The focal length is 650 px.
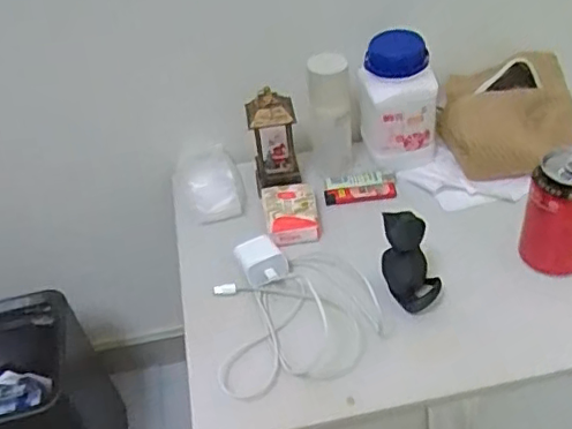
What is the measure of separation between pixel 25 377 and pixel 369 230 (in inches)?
17.48

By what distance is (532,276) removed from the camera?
62.5 centimetres

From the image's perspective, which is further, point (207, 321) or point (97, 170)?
point (97, 170)

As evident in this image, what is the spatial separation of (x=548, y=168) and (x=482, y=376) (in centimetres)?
19.3

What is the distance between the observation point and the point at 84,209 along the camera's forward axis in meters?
0.86

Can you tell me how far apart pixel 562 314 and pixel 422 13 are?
40.1cm

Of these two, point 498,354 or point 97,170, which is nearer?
point 498,354

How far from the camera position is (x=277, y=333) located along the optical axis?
0.60m

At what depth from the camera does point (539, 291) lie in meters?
0.61

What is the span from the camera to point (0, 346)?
729 millimetres

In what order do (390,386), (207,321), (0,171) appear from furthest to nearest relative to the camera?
(0,171) > (207,321) > (390,386)

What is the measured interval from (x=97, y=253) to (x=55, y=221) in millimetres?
81

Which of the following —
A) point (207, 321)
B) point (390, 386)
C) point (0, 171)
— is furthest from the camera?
point (0, 171)

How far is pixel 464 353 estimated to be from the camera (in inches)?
22.65

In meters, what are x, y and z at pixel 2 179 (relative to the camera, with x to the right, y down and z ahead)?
(-0.340, -0.042, 0.784)

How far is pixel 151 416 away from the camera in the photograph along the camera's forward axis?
2.969ft

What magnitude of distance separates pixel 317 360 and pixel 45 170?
430 millimetres

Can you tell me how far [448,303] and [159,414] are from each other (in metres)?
0.47

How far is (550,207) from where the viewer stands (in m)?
0.58

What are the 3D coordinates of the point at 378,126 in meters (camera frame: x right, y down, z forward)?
(0.105, -0.099, 0.727)

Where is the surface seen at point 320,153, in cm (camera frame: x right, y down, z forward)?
(4.0, -7.2, 76.7)

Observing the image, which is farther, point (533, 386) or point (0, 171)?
point (0, 171)

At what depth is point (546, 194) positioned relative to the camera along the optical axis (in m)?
0.58
